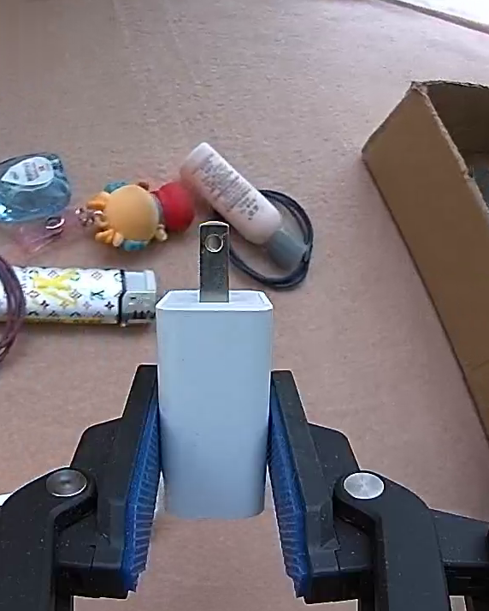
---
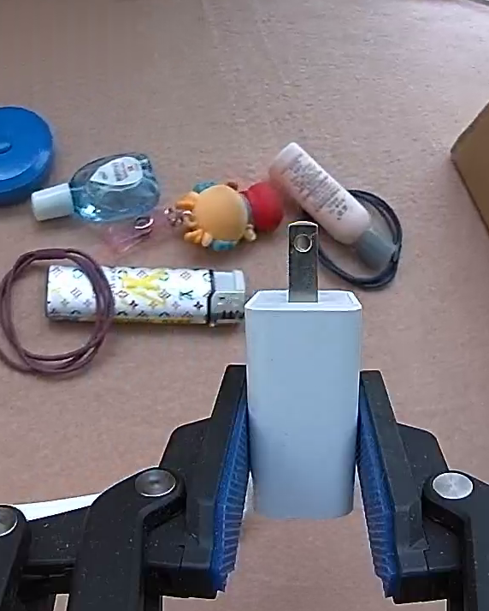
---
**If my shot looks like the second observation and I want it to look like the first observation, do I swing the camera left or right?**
Right.

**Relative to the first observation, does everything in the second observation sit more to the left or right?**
Right.

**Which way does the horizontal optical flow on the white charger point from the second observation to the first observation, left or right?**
Left.

